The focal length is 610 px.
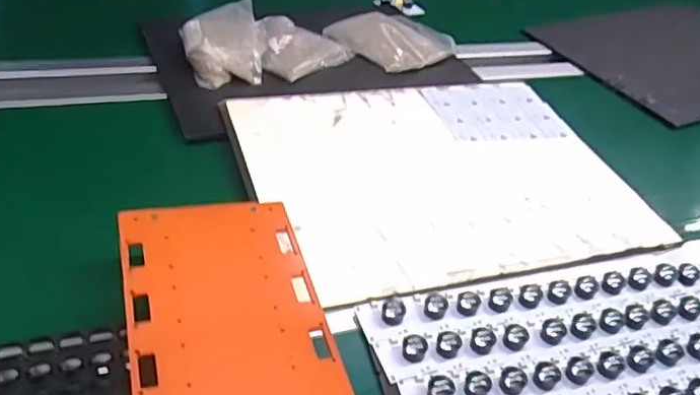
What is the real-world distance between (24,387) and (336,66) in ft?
2.067

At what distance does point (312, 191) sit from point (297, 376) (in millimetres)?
280

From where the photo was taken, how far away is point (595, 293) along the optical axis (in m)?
0.635

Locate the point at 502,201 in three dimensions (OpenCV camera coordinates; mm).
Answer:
(184, 5, 738)

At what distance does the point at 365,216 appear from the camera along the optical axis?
68.0cm

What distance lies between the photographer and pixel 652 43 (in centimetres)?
111.6

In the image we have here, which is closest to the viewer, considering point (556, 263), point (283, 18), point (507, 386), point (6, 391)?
point (6, 391)

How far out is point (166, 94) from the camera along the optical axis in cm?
85.6

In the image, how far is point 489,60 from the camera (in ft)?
3.917

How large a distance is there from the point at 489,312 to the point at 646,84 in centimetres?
63.2

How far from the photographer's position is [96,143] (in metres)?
0.832

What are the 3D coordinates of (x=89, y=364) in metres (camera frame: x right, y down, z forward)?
(-0.217, 0.139, 0.504)

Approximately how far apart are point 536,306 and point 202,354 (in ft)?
1.094

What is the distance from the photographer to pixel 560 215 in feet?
2.422

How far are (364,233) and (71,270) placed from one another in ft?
1.395

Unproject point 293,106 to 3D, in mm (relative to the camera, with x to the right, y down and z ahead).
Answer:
(-78, -126, 840)

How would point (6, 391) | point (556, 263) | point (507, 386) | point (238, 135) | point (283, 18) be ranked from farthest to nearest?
point (283, 18), point (238, 135), point (556, 263), point (507, 386), point (6, 391)

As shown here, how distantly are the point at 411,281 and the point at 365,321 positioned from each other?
0.072 meters

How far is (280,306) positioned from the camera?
0.519m

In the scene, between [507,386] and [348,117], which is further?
[348,117]

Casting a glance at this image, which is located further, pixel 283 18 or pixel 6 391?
pixel 283 18

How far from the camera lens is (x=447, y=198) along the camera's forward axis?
719 mm
